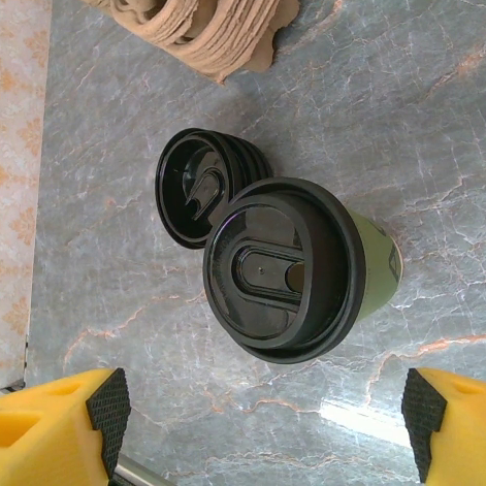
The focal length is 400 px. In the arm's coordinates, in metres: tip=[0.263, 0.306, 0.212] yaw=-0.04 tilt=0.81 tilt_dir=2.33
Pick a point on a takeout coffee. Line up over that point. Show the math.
Takeout coffee: pixel (285, 269)
Where the gripper would land: (454, 311)
Error right in the picture ≈ -0.045 m
Error up in the picture ≈ 0.026 m
Picture right, in the arm's axes = (cos(yaw), sin(yaw)) = (cos(-0.04), sin(-0.04)) = (0.999, -0.040)
Picture up, in the arm's axes = (-sin(yaw), cos(yaw)) = (0.040, 0.999)
Move = error right * picture right + error up * picture up = -0.045 * (0.999, -0.040) + 0.026 * (0.040, 0.999) = (-0.044, 0.028) m
New position = tip + move = (0.263, 0.306) + (-0.044, 0.028) = (0.219, 0.334) m
Length of the move = sqrt((-0.044)^2 + 0.028^2) = 0.052 m
Lined up before moving (within 0.02 m)? 0.052 >= 0.02, so no
